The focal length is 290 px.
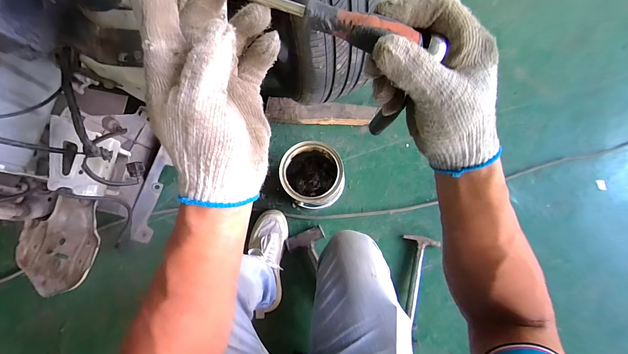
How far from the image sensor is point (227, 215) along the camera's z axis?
0.22 meters

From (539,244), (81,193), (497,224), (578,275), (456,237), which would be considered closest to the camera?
(497,224)

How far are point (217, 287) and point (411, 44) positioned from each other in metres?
0.25

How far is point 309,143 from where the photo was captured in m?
0.76

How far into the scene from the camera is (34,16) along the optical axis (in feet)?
0.83

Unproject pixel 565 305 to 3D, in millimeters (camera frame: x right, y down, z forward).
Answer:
(742, 379, 854)

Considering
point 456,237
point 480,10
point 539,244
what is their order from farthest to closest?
point 480,10, point 539,244, point 456,237

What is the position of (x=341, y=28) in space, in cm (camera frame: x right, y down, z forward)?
(2.0, -10.7, 21.0)

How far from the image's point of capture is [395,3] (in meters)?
0.21

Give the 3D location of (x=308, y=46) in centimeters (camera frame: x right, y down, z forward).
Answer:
(-1.0, -23.0, 51.0)

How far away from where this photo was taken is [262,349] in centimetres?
45.1

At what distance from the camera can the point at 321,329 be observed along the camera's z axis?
56.5 centimetres

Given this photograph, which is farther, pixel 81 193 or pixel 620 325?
pixel 620 325

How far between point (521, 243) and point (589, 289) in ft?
2.60

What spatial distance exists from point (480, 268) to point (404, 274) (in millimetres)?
542

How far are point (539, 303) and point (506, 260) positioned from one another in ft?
0.19

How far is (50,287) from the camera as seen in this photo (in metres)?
0.59

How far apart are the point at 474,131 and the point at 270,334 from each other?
74.4 cm

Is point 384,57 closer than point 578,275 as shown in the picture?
Yes

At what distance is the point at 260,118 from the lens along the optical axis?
9.44 inches

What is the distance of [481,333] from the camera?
311mm

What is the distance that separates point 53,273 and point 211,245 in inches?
23.59

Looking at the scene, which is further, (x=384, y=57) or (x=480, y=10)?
(x=480, y=10)
